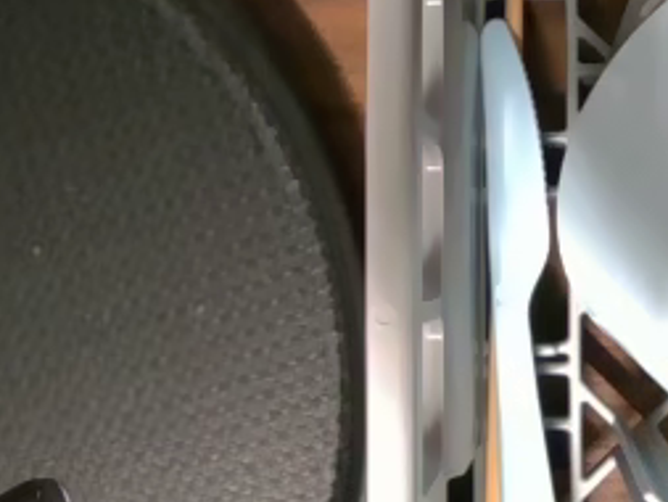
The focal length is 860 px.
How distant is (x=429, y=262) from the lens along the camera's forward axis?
0.626 ft

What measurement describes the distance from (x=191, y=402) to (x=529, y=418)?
10.6cm

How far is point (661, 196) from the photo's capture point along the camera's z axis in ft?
0.50

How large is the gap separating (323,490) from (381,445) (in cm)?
10.5

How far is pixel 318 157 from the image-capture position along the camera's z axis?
0.27 m

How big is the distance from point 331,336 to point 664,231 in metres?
0.13

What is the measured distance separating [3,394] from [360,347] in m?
0.11

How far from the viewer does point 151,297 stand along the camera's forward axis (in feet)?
0.93

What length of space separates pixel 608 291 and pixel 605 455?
0.283ft

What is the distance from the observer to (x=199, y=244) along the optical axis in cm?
27.8

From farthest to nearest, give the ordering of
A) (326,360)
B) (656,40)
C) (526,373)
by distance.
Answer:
1. (326,360)
2. (526,373)
3. (656,40)

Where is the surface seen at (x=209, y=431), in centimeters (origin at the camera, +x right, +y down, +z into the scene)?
(-3.6, 5.5, 27.6)

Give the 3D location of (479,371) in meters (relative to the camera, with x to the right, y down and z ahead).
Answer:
(0.040, 0.033, 0.235)

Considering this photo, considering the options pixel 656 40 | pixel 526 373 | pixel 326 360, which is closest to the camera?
pixel 656 40

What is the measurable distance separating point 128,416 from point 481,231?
0.12 meters

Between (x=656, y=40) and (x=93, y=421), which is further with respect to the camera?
(x=93, y=421)

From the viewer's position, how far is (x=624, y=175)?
16.1 cm

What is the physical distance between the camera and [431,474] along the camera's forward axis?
18.6cm

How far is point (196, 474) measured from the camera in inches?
10.92

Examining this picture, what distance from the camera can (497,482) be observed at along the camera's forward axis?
0.781 ft

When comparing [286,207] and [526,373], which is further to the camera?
[286,207]

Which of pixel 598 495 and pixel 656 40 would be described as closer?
pixel 656 40

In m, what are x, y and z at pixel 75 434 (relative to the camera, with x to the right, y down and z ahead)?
(-0.078, 0.057, 0.287)
